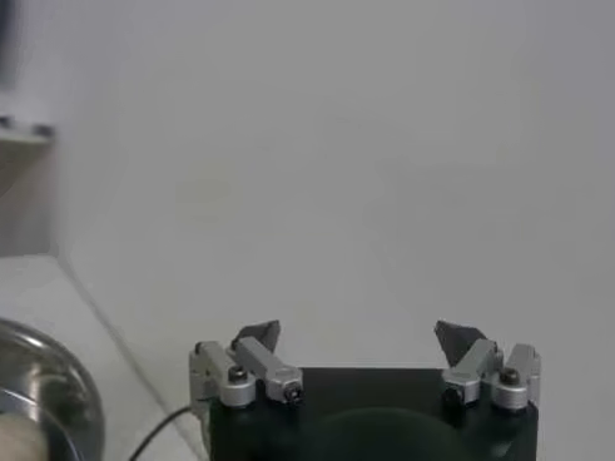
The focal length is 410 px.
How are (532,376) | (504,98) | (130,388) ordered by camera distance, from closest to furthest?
(532,376), (504,98), (130,388)

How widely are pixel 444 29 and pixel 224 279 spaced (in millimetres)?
359

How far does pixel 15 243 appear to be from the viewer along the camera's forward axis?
99.4 centimetres

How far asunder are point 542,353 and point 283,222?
0.876 ft

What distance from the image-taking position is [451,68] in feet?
1.019

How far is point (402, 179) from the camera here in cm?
34.2

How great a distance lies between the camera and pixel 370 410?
5.37 inches

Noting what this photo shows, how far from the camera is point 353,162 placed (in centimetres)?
37.4

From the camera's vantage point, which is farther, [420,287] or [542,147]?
[420,287]

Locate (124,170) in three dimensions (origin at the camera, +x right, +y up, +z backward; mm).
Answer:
(-284, 93, -665)

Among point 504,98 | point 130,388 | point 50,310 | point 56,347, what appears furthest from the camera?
point 50,310

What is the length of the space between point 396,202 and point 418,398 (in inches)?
8.75

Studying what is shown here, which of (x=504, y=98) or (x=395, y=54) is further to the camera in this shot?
(x=395, y=54)

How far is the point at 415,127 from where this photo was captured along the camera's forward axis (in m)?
0.333

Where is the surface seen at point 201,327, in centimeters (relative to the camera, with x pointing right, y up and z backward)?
(-13.8, -12.7, -54.9)

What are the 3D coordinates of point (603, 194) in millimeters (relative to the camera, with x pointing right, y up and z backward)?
(190, 23, -248)

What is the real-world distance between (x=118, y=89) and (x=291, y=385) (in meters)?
0.658

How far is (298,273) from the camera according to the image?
1.398 ft

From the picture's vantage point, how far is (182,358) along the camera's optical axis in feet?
1.919

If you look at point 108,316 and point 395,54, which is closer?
point 395,54

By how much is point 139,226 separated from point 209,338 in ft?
0.722

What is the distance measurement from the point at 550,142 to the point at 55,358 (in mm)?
430

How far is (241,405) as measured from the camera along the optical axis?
5.60 inches
